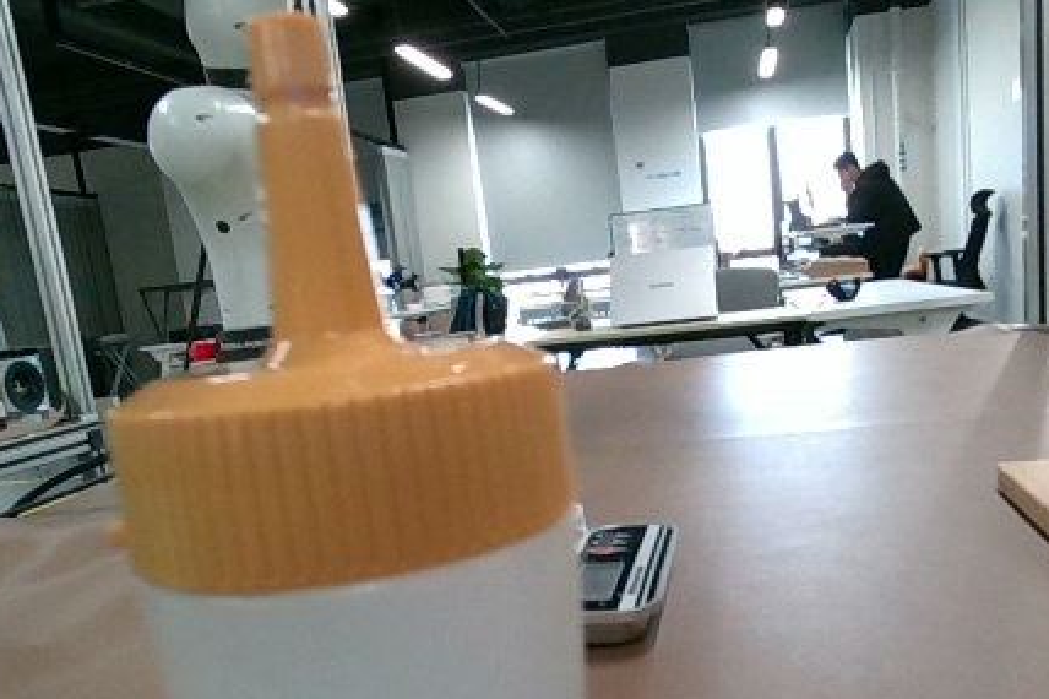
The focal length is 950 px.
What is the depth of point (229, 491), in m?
0.09
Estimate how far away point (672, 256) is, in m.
2.92
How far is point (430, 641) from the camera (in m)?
0.10
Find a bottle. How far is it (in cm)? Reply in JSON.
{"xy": [351, 535], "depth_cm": 9.1}
